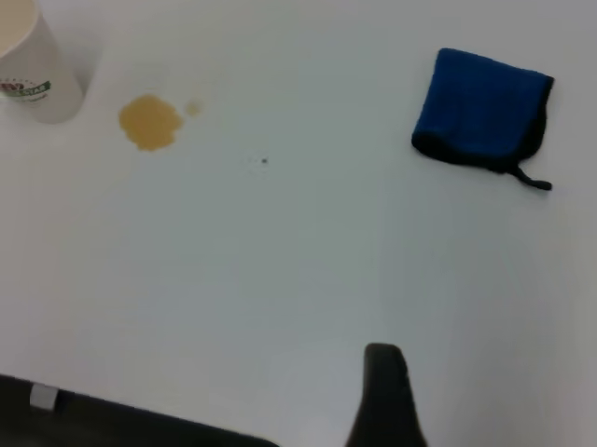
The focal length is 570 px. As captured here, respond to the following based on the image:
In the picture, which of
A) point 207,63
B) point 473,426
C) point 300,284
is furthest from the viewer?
point 207,63

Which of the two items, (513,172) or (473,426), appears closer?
(473,426)

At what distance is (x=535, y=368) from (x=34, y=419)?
1.306 feet

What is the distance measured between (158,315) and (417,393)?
22.3 cm

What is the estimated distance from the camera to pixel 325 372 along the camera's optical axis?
0.45 meters

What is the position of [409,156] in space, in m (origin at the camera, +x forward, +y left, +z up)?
(0.530, -0.108, 0.067)

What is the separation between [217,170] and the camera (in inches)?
21.34

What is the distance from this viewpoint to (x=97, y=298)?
499 millimetres

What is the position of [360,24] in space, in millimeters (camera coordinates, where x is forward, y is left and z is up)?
(602, -71, 215)

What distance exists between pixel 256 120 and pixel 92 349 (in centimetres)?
26.1

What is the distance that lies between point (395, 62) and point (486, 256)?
222 millimetres

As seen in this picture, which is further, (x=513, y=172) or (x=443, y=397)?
(x=513, y=172)

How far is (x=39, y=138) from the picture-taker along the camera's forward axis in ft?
1.89

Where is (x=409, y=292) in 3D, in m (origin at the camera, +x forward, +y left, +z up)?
(0.475, -0.097, -0.054)

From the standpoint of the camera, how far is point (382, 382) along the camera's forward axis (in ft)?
0.34

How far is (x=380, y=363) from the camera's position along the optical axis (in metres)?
0.11

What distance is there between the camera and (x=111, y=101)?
1.933 feet

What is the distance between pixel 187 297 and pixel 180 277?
0.02 meters

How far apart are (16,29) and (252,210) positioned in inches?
9.91

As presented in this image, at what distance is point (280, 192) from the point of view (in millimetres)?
526

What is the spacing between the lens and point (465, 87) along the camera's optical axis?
1.781 feet

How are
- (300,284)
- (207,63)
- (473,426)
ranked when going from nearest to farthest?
1. (473,426)
2. (300,284)
3. (207,63)

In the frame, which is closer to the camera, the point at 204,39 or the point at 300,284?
the point at 300,284
